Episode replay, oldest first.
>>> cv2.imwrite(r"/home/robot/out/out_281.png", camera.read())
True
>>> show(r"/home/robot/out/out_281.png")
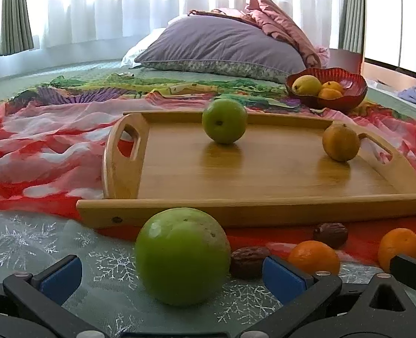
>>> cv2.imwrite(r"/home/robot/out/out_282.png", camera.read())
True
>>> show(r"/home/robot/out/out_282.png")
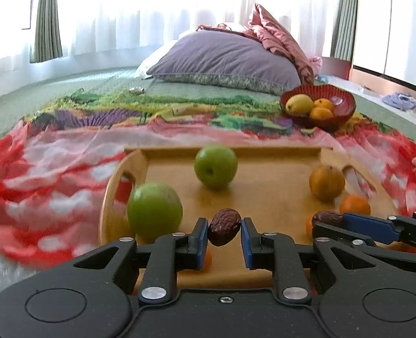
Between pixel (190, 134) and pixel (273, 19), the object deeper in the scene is pixel (273, 19).
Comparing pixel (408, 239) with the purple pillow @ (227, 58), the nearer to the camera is pixel (408, 239).
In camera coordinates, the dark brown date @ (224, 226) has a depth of 13.7 cm.
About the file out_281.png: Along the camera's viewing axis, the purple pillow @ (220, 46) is 99.1 cm out.
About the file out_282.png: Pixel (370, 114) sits 73.0 cm from the camera.
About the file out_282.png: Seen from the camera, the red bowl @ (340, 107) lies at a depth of 59.1 cm.
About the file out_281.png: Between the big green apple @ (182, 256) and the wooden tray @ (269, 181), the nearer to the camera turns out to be the big green apple.
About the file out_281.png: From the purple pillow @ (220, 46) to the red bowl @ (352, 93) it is 54.7 cm.
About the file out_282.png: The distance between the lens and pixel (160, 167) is 36.7 cm.
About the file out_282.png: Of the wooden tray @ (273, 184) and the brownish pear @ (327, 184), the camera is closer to the brownish pear.
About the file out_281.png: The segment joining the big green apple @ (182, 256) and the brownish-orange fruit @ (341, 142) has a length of 27.3 cm.
